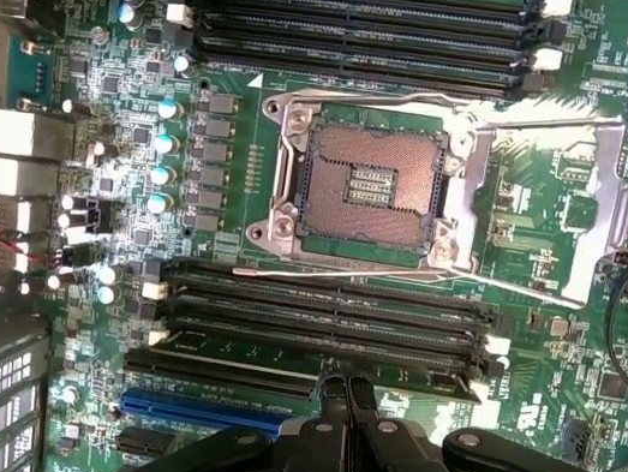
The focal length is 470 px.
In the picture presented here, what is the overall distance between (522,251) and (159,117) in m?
0.171

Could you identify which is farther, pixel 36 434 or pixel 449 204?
pixel 36 434

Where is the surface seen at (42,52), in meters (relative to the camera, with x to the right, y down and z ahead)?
(-0.122, -0.083, 0.212)

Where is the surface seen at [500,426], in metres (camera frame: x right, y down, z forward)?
(0.085, 0.088, 0.213)

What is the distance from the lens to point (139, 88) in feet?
0.699

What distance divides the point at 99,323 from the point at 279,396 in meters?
0.093

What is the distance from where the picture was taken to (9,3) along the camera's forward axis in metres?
0.191

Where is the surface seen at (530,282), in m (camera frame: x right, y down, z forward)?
(0.094, 0.021, 0.206)

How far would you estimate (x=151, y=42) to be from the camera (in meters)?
0.210

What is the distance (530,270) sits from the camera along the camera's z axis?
0.673 feet

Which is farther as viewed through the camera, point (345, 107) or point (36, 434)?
point (36, 434)

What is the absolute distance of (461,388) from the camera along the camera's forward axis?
0.633 feet

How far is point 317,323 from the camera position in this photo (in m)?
0.213

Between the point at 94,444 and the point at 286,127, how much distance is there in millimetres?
182

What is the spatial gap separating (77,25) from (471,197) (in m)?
0.189

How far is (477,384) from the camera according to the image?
193 mm

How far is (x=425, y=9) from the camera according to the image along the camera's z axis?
198mm

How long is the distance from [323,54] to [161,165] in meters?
0.087

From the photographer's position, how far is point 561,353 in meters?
0.207

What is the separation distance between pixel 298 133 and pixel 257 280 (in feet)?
0.219

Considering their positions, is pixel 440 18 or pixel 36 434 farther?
pixel 36 434
